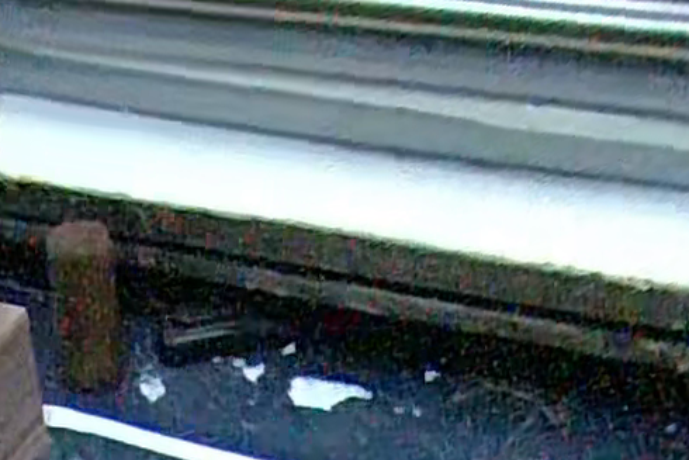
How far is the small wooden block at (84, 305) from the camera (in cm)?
64.6
